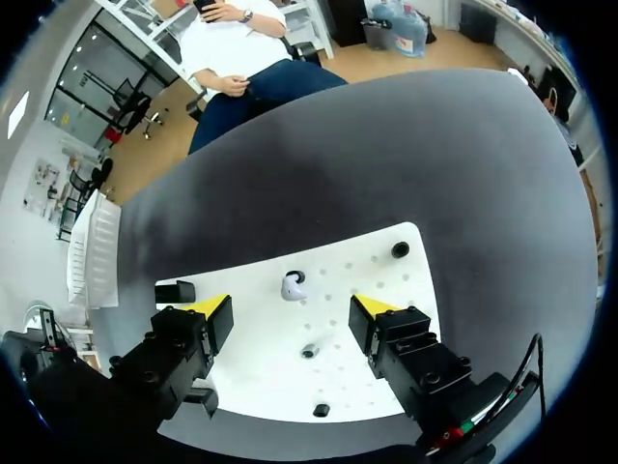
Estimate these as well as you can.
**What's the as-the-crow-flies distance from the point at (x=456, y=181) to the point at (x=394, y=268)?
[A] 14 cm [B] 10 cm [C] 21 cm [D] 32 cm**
[B]

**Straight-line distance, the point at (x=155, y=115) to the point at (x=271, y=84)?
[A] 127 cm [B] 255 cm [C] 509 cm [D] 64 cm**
[B]

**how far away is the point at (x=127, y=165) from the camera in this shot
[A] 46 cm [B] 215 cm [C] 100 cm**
[B]

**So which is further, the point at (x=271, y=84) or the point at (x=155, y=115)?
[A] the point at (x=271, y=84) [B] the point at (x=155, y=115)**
[B]

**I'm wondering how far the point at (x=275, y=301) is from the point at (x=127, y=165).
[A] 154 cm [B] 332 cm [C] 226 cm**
[B]

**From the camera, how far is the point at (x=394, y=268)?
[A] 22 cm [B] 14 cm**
[B]

